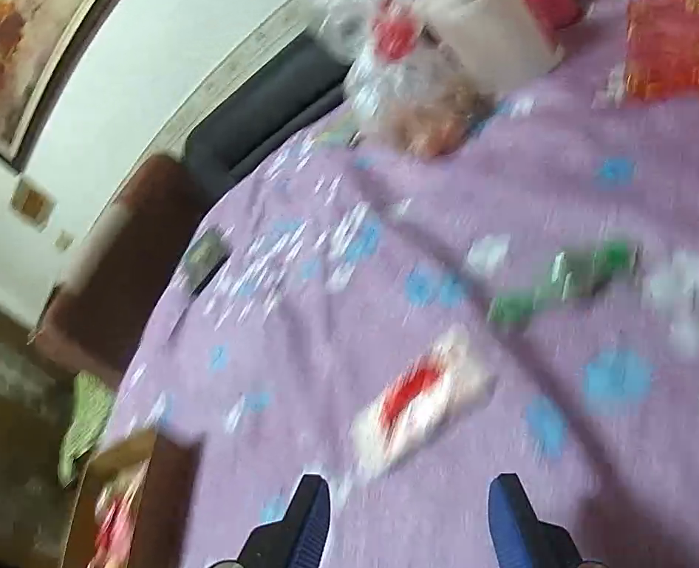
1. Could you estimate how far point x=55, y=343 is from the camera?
1262 mm
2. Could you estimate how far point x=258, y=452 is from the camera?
273 mm
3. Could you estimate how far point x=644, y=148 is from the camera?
203 mm
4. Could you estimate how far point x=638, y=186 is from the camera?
192 mm
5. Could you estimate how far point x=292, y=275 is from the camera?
378 mm
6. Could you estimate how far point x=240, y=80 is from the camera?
1683 mm
